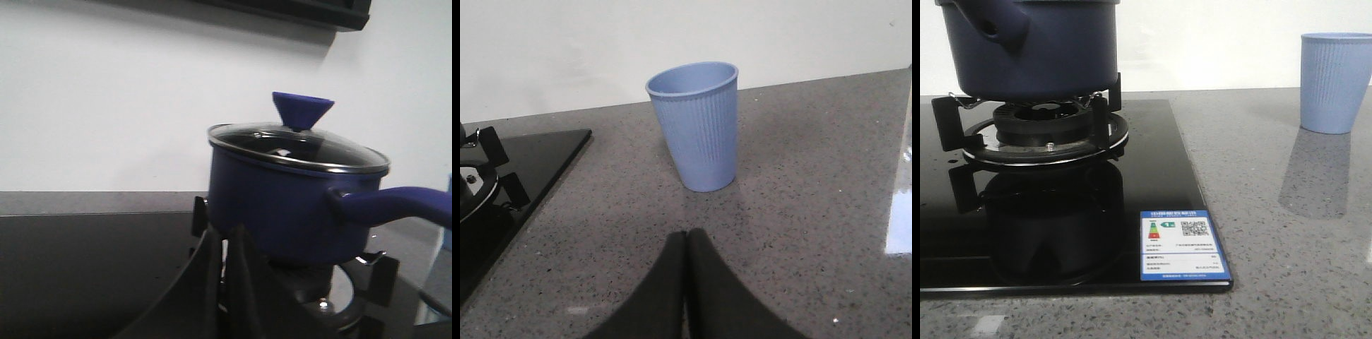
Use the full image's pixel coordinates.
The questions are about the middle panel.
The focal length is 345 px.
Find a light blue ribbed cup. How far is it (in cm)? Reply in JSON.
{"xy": [697, 127], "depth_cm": 28.3}
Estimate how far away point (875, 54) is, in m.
0.498
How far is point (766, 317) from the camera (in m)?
0.067
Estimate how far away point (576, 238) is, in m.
0.308
